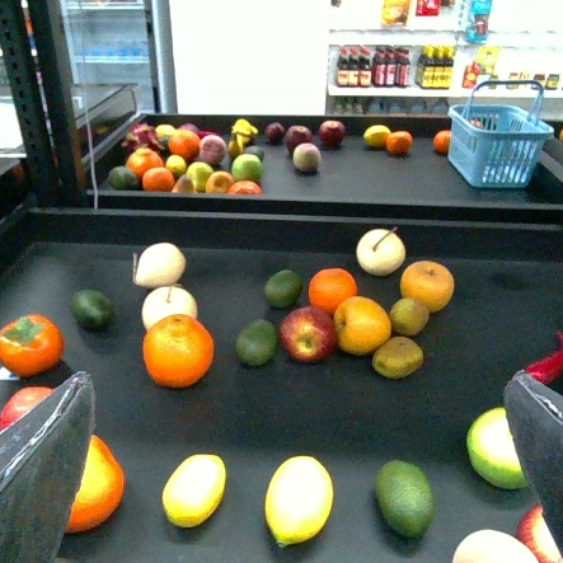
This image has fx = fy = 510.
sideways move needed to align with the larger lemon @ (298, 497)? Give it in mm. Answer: right: 34
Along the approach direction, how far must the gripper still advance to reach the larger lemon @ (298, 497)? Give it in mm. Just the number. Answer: 245
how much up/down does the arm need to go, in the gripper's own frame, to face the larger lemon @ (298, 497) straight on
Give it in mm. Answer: down: 363
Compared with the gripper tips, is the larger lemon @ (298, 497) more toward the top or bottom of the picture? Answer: bottom
